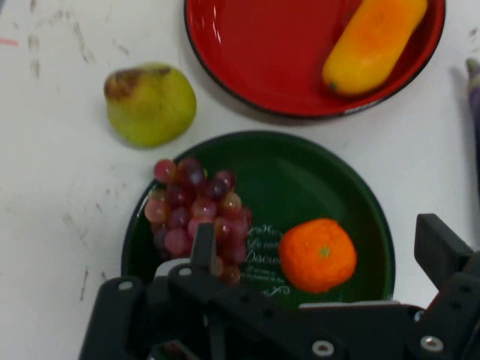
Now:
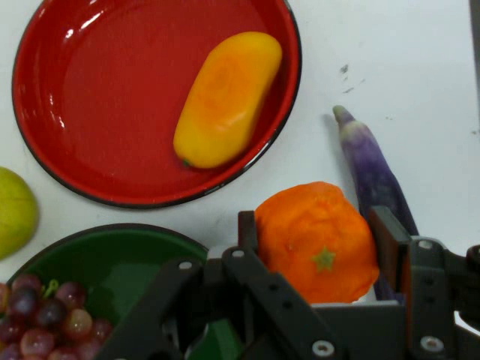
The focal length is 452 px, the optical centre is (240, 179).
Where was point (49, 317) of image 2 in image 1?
[216, 191]
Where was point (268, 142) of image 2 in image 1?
[409, 78]
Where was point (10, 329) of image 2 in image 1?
[179, 196]
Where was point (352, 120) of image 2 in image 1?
out of view
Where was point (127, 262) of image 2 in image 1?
[266, 164]
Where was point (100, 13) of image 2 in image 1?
out of view
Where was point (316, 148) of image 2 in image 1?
[442, 95]
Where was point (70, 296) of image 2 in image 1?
[225, 181]
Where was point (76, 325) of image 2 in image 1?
[230, 203]
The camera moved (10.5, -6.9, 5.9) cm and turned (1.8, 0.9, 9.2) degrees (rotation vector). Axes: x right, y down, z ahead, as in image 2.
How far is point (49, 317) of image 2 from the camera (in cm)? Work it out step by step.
Same point in image 1: (216, 191)
Lens distortion: small
With the camera's turn undone = (216, 191) rotated by (-1.8, -0.9, -9.2) degrees = (212, 209)
Shift in x = 212 − 49 = 163 px
Pixels from centre = 212 − 240 = -28 px
Depth = (focal length × move right − pixels from centre × move ahead) ÷ shift = (452 × 10.5 − (-28) × 5.9) ÷ 163 = (4746 − (-165.2)) ÷ 163 = 4911.2 ÷ 163 = 30.1 cm
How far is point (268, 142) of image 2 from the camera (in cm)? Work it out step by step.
Same point in image 1: (409, 78)
Lens distortion: small
With the camera's turn undone = (409, 78) rotated by (-1.8, -0.9, -9.2) degrees = (383, 69)
Shift in x = 383 − 268 = 115 px
Pixels from centre = 383 − 240 = 143 px
Depth = (focal length × move right − pixels from centre × move ahead) ÷ shift = (452 × 10.5 − 143 × 5.9) ÷ 115 = (4746 − 843.7) ÷ 115 = 3902.3 ÷ 115 = 33.9 cm
